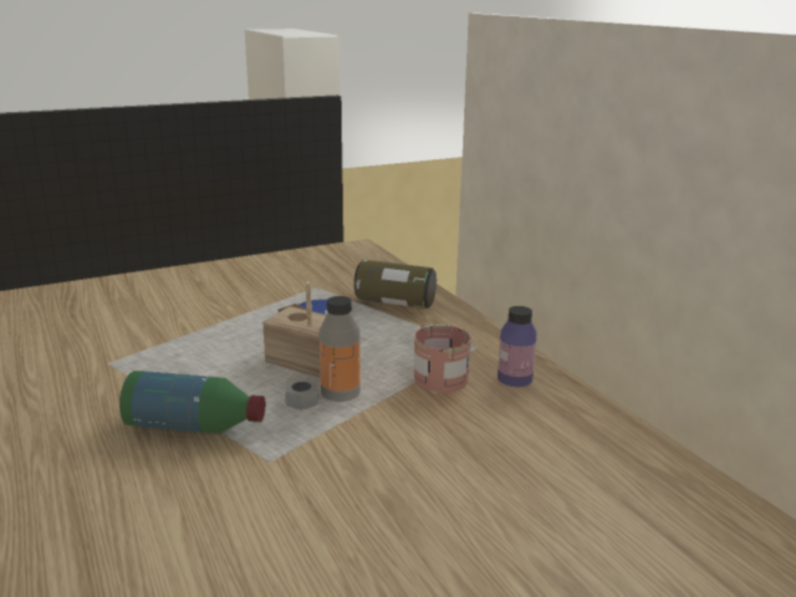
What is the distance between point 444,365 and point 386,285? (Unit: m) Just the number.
0.28
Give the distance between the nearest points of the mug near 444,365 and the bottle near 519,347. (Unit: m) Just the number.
0.04
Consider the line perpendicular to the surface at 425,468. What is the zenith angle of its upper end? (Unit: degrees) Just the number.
0
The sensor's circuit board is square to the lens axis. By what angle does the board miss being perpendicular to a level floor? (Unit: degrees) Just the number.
22
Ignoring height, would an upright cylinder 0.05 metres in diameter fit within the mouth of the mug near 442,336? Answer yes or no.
yes
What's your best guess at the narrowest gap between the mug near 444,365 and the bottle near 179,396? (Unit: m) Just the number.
0.20
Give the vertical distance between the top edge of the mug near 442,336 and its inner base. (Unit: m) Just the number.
0.06
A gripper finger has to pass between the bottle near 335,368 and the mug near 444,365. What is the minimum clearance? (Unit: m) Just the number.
0.07
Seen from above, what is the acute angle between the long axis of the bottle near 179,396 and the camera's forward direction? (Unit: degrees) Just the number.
82
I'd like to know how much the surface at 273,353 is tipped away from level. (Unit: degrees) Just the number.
90
